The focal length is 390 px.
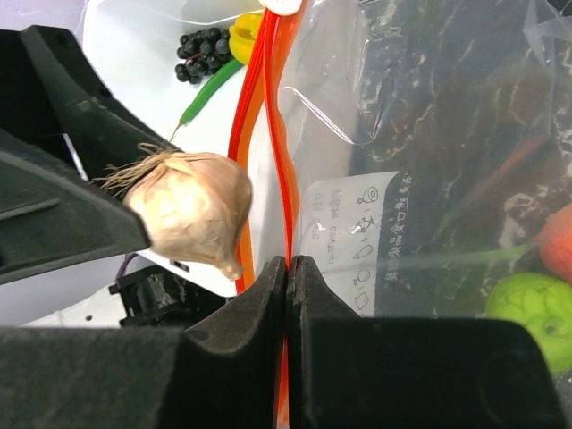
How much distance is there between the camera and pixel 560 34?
282mm

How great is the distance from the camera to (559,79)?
11.09 inches

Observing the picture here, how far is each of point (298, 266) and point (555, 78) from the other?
11.14 inches

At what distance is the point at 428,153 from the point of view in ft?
1.164

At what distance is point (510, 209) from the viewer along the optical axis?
304mm

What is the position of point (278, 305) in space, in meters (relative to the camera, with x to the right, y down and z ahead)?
(-0.002, 0.026, 0.112)

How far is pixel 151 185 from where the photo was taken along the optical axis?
141 mm

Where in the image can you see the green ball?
(542, 319)

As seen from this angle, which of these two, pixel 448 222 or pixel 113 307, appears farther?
pixel 113 307

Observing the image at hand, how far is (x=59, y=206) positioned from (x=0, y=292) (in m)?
0.663

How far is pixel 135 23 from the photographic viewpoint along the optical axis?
0.569m

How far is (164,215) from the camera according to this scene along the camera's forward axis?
13.7 centimetres

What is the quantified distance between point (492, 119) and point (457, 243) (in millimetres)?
110

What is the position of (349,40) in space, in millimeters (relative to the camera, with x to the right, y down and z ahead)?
(66, -182, 402)

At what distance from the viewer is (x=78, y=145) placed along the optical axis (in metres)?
0.197

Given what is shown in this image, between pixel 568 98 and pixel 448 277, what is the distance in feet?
0.561

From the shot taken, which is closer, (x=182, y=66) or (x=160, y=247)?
(x=160, y=247)

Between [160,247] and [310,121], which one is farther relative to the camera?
[310,121]
